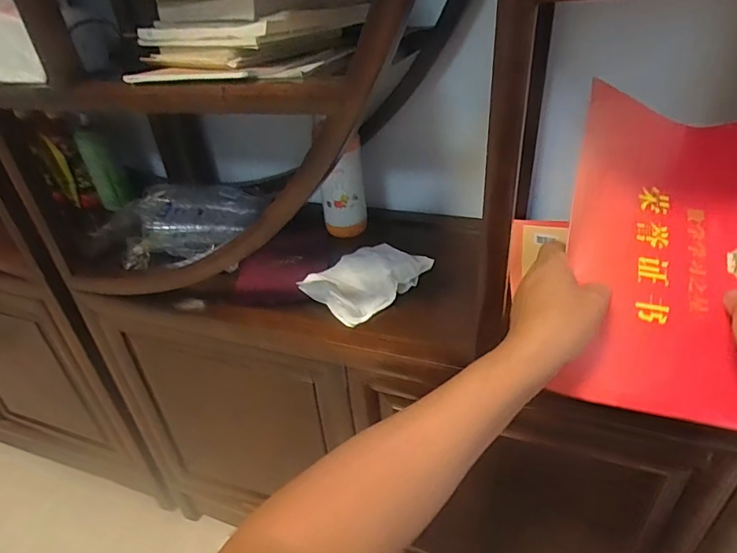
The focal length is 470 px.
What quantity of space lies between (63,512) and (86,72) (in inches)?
50.66

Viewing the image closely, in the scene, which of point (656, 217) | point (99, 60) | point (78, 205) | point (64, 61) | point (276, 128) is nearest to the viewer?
point (656, 217)

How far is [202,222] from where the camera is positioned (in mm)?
751

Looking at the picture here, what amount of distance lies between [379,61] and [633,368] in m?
0.328

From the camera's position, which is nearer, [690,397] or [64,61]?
[690,397]

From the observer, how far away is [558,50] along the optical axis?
616 millimetres

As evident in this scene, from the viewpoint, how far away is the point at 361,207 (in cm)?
75.4

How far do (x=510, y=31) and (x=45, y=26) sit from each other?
1.467ft

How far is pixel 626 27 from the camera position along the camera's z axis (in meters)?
0.588

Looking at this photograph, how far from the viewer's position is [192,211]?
2.487ft

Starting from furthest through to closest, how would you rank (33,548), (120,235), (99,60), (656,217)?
1. (33,548)
2. (120,235)
3. (99,60)
4. (656,217)

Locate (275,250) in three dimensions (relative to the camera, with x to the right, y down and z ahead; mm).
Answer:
(-141, -40, 718)

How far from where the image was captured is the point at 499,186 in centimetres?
39.0

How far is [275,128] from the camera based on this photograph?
1.055m

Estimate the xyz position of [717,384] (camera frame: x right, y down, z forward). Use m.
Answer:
(0.286, 0.089, 0.386)

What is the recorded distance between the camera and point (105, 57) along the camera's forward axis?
56.6cm

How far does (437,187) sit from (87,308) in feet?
1.932

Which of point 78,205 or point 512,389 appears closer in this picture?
point 512,389

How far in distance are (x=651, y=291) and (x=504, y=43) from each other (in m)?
0.245

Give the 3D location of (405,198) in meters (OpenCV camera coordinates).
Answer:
(0.064, -0.135, 0.822)

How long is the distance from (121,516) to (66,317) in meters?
0.885

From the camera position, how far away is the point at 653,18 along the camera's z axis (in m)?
0.577

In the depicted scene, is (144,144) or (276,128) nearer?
(144,144)
